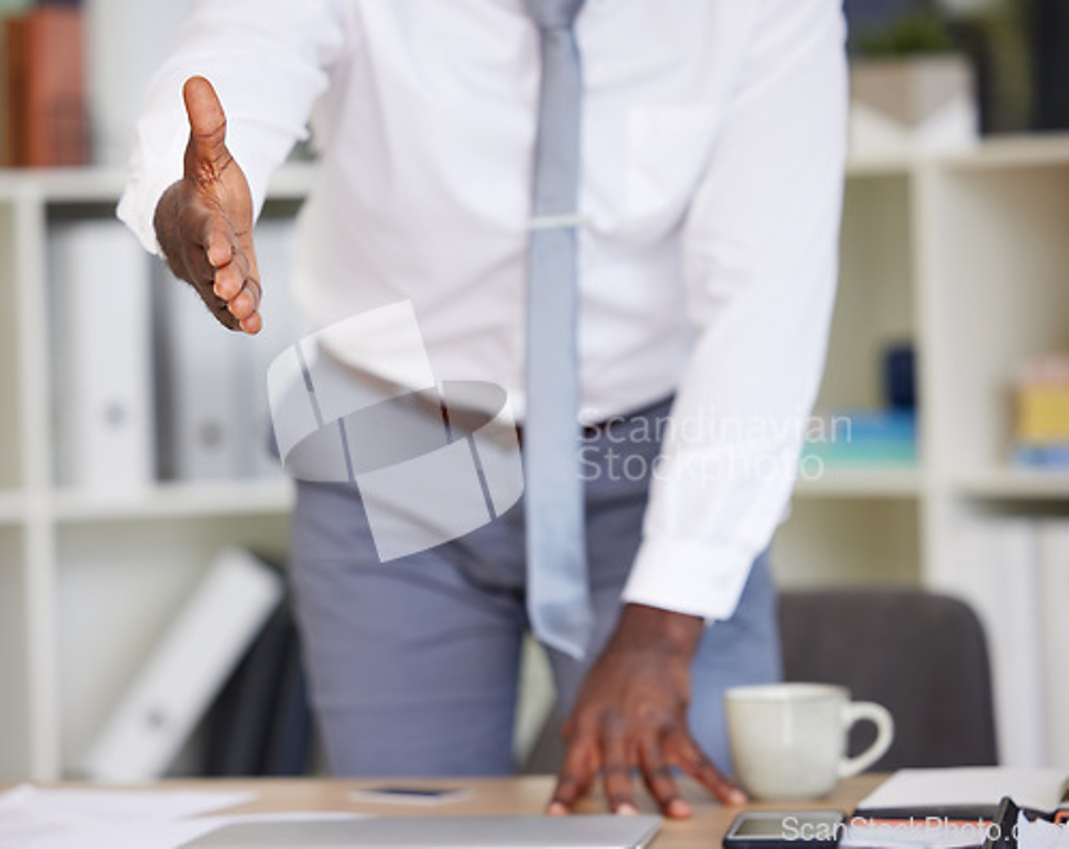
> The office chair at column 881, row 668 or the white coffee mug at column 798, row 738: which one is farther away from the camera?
office chair
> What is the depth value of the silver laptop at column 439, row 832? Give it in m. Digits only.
1.64
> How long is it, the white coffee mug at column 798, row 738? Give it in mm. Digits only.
115
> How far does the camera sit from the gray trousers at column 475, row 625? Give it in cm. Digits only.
204
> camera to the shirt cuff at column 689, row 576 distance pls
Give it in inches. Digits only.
73
